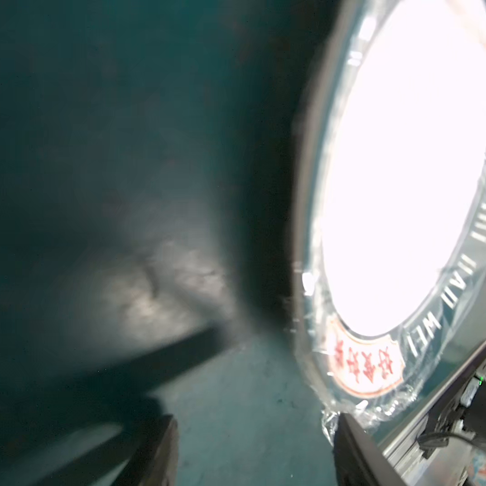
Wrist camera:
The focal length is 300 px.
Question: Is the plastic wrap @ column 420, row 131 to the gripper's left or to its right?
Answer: right

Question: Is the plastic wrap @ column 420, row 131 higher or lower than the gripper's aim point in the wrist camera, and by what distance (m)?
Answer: up 0.077 metres

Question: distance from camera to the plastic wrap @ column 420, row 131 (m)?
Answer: 0.131 metres

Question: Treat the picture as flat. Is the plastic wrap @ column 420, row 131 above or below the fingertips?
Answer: above

